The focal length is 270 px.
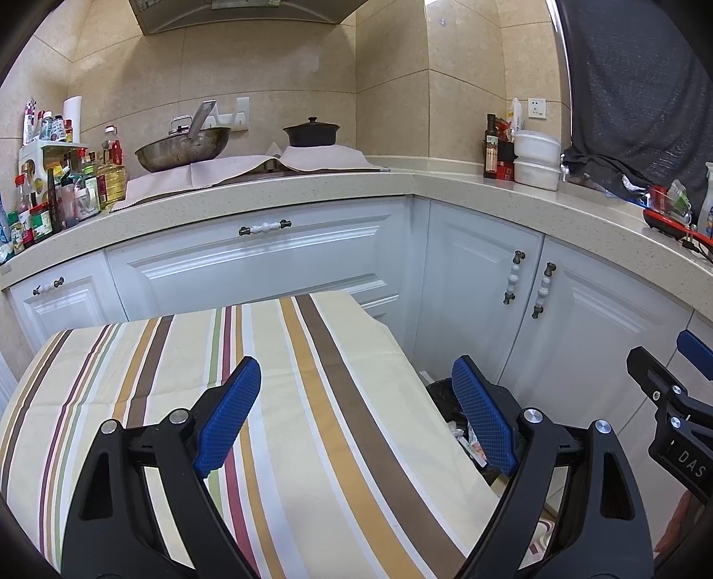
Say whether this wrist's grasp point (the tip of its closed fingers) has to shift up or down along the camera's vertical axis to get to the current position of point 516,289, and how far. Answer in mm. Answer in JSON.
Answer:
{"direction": "up", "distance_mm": 33}

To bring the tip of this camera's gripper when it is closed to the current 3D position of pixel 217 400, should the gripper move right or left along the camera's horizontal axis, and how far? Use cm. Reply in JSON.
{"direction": "left", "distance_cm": 4.9}

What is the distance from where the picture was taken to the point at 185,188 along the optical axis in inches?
20.25

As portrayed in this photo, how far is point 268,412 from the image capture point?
0.29 metres

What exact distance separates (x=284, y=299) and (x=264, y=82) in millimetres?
961

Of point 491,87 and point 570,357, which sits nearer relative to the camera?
point 570,357

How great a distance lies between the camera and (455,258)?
0.68 metres

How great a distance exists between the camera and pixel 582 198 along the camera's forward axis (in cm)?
69.3

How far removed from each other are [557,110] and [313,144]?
925 millimetres

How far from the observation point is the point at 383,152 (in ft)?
3.28

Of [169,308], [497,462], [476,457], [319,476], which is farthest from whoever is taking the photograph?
[169,308]

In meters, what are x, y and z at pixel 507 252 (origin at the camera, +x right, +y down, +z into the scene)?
(0.317, -0.076, 0.520)

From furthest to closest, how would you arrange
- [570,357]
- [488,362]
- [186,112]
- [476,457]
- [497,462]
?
[186,112], [488,362], [476,457], [570,357], [497,462]

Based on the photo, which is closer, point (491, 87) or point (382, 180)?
point (382, 180)

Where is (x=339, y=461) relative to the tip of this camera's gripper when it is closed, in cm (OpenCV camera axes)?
(-1.8, 13.6, 10.2)

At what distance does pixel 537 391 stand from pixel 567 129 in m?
0.97

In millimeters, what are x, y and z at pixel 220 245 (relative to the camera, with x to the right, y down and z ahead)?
(-304, -95, 553)

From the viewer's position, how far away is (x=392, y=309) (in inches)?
34.99

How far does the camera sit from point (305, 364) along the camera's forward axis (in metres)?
0.36

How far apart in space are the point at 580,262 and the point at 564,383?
0.26m

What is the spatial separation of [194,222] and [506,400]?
23.80 inches

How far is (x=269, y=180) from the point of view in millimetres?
532

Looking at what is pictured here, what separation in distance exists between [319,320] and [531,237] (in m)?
0.43

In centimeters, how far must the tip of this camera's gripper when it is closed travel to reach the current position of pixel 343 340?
28.4

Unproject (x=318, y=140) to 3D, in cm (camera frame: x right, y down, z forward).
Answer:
(-12.6, -47.7, 78.9)

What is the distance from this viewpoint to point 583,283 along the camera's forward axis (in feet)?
1.23

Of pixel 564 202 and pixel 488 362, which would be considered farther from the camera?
pixel 488 362
